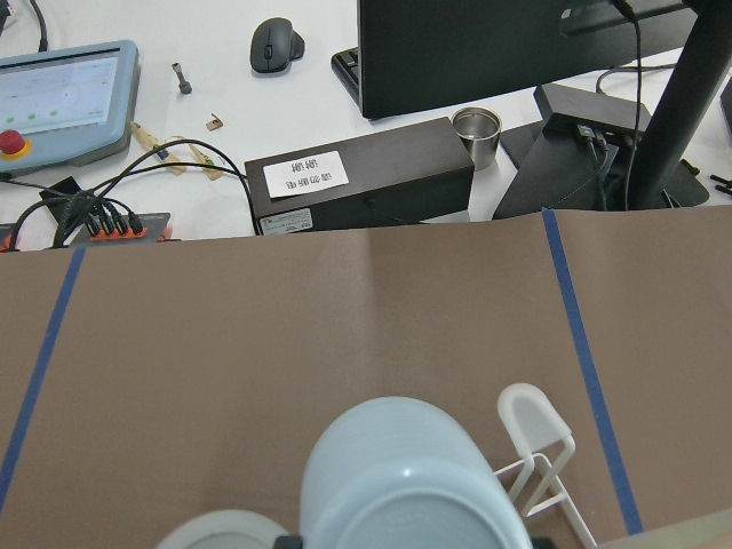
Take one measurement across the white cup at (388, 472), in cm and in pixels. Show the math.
True size ≈ 7.4 cm
Edge pixels: (304, 472), (492, 472)
Size in pixels = 492 - 304 = 188 px
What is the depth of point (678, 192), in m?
0.580
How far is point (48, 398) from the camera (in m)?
0.379
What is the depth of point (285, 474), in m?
0.343
